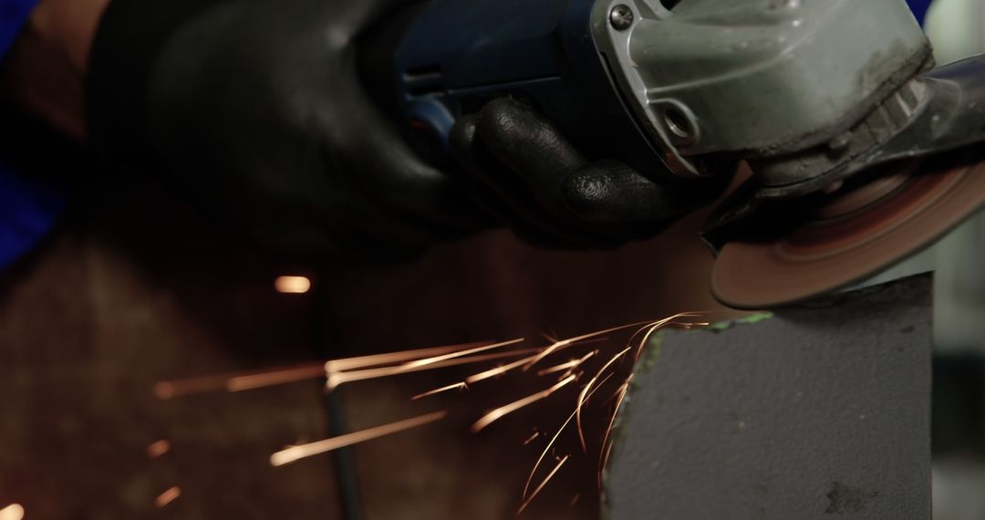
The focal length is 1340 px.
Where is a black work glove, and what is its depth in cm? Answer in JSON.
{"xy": [565, 182], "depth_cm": 53.7}
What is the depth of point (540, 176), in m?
0.548
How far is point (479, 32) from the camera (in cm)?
56.8
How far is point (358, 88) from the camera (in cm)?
63.6
